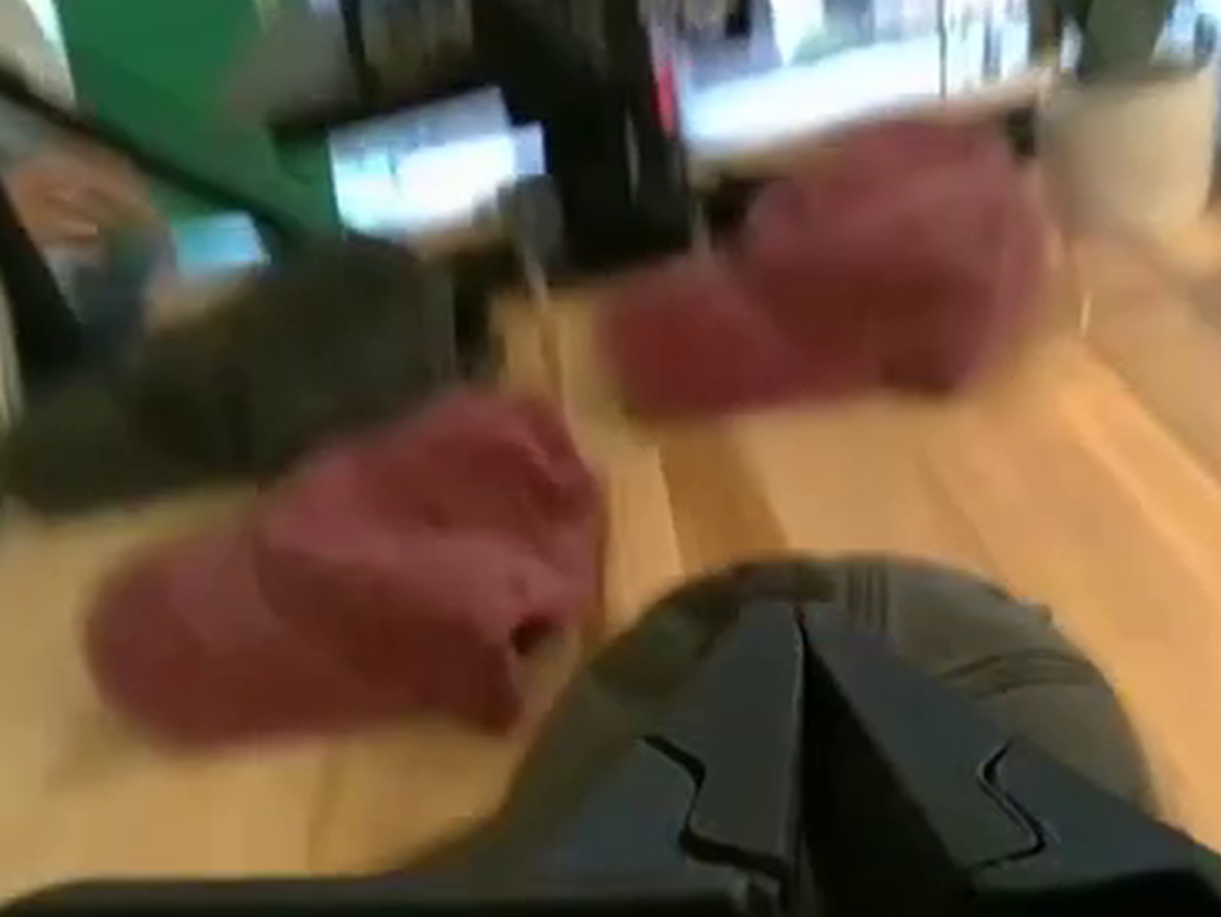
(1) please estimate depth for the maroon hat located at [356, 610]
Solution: 40 cm.
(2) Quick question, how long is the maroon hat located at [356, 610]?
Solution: It's 20 cm long.
